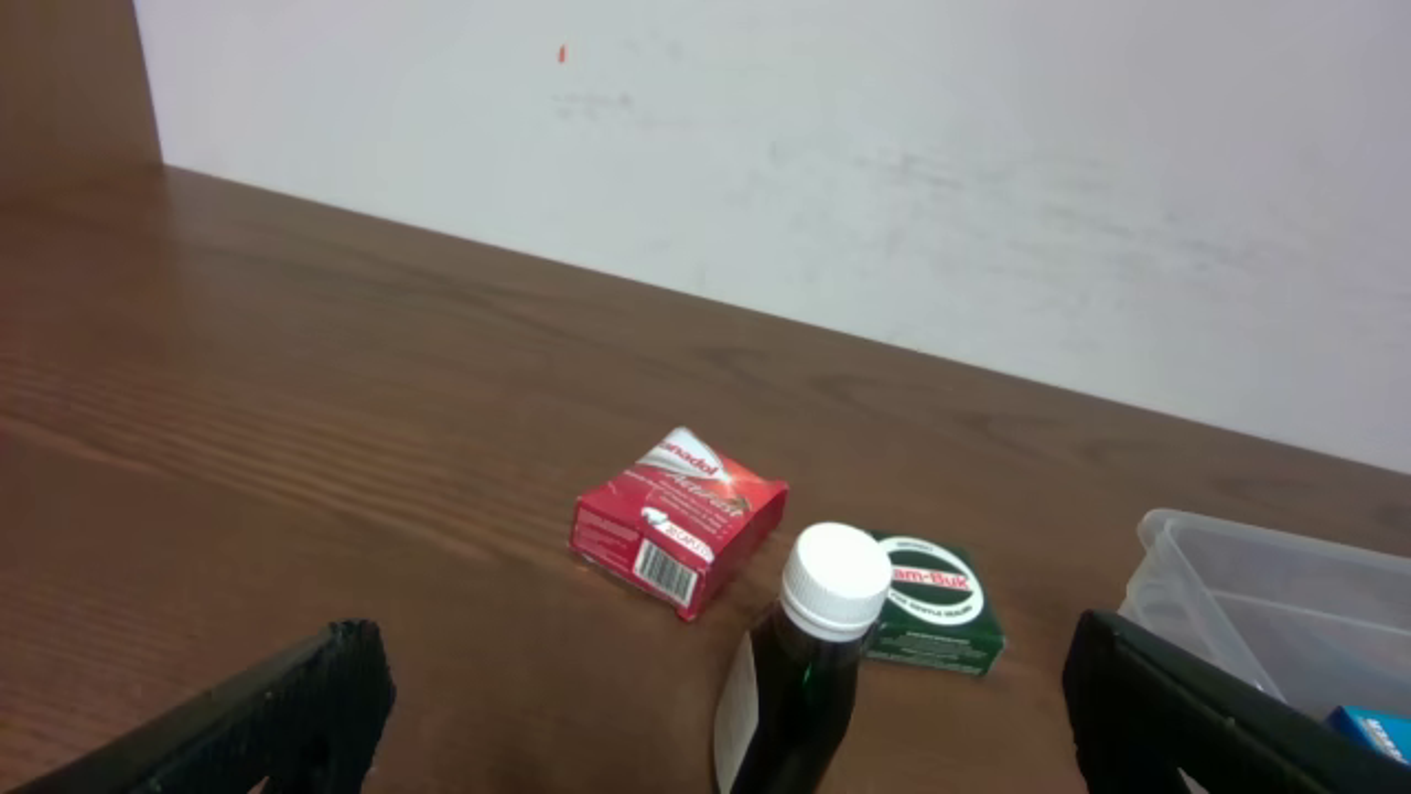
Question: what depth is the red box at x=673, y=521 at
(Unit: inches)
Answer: 12.5 in

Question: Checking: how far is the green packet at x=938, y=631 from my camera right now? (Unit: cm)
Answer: 31.5 cm

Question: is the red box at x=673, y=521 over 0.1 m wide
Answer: No

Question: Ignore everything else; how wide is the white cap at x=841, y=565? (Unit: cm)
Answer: 2.9 cm

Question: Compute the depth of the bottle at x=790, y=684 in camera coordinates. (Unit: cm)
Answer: 21.4 cm

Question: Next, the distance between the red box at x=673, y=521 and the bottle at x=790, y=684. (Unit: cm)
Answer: 11.6 cm

